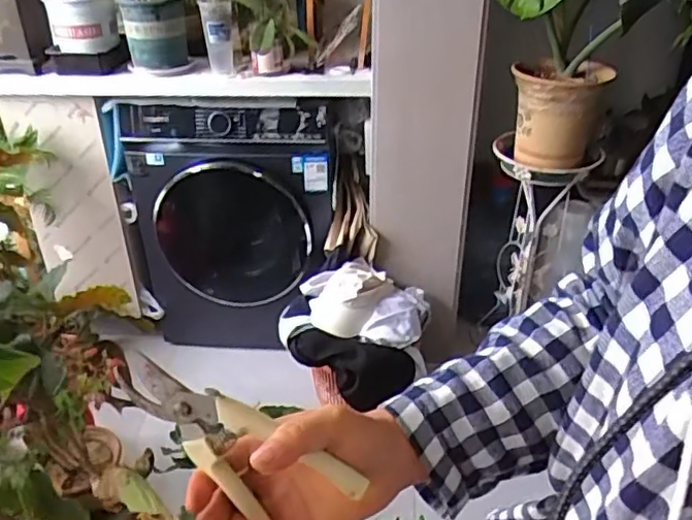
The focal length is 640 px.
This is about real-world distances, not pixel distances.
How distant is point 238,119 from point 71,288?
2.706ft

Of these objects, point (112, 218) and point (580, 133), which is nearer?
point (580, 133)

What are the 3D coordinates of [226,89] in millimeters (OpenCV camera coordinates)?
(-321, -457, 1737)

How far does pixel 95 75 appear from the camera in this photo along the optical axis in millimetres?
1691

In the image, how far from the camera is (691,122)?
323mm

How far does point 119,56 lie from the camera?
1.72 meters

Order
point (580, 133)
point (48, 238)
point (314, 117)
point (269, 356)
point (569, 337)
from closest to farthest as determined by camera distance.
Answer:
1. point (569, 337)
2. point (580, 133)
3. point (314, 117)
4. point (48, 238)
5. point (269, 356)

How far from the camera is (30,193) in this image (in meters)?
1.81

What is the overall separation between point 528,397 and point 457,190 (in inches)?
69.95

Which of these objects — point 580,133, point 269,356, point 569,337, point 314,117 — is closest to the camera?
point 569,337

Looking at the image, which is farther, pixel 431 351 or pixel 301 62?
pixel 431 351

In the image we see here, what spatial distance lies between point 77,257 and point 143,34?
0.80 meters

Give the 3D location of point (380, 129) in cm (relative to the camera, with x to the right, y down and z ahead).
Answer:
(9.6, -36.6, 182.2)

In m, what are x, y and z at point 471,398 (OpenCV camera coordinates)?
(0.085, 0.094, 0.434)

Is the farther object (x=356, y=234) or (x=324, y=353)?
(x=356, y=234)

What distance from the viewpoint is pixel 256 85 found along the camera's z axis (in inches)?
68.09

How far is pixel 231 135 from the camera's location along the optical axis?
1.78 meters

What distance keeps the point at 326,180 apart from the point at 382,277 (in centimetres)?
32.1

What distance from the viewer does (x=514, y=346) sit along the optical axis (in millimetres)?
452

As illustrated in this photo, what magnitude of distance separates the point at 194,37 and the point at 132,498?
1559 mm

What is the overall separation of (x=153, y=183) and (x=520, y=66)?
1056 millimetres

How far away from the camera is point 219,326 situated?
2.12 m

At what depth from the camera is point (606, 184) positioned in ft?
7.17
